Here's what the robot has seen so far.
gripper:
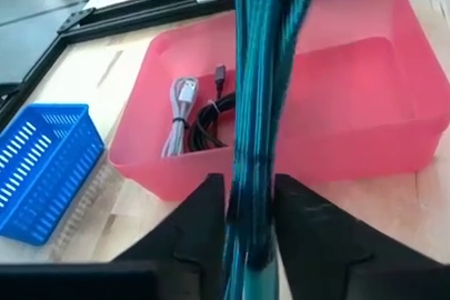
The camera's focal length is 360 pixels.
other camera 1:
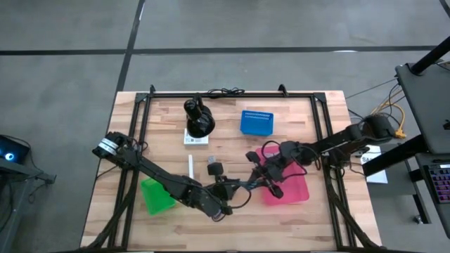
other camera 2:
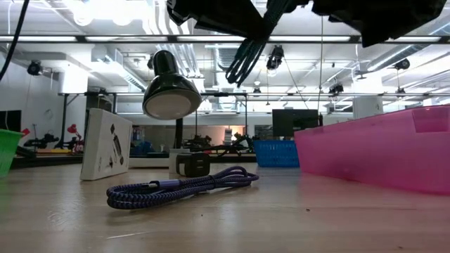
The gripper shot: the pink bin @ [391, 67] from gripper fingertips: 280 mm
